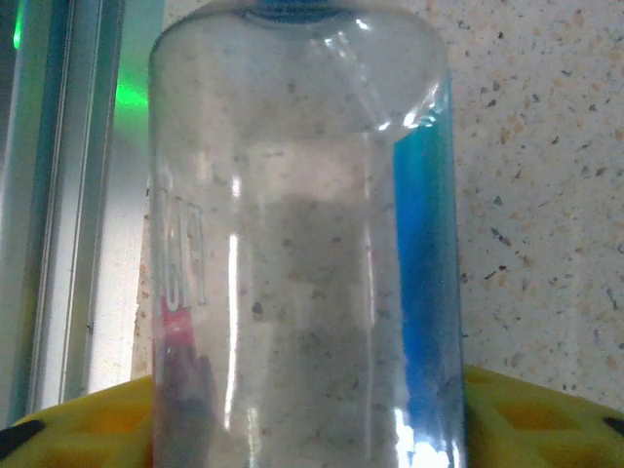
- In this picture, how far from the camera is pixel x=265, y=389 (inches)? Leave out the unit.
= 2.2
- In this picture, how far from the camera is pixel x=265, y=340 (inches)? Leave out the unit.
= 2.2
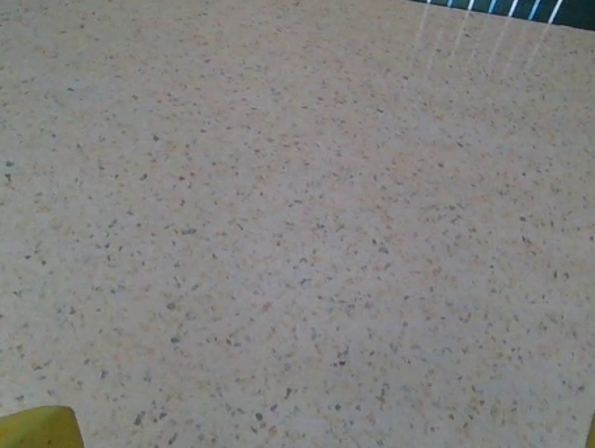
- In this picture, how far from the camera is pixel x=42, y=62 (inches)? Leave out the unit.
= 13.6
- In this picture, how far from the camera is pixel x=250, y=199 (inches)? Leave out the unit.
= 11.2
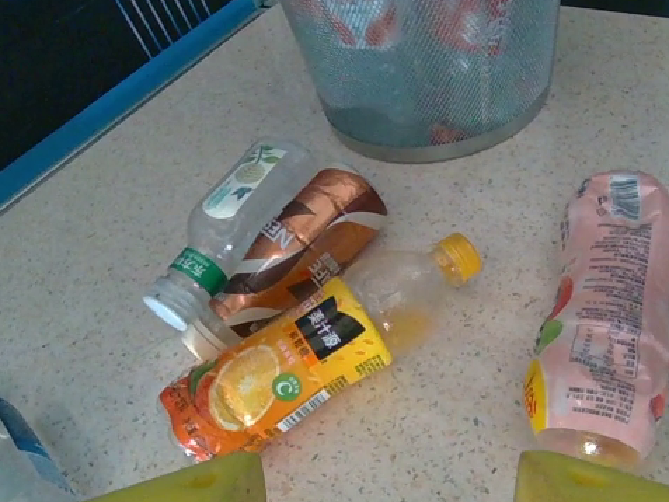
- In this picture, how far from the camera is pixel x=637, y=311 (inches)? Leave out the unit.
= 10.1
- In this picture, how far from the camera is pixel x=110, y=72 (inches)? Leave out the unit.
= 28.8
